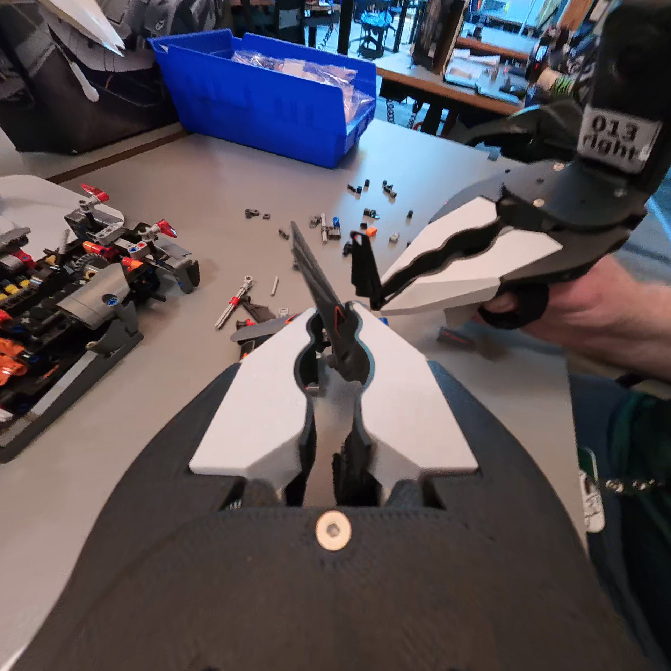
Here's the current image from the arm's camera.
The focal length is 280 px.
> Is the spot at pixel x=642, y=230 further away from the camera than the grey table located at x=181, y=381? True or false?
true
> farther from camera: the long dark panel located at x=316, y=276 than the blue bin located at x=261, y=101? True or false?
false
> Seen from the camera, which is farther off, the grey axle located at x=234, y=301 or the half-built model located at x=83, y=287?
I'd go with the grey axle.
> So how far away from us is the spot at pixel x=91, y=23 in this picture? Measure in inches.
I'd estimate 9.3 in.
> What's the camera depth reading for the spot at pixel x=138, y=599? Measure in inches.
Roughly 1.6 in.
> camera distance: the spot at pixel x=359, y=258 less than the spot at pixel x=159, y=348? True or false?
true
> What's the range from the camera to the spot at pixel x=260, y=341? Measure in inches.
Depth: 8.0 in.
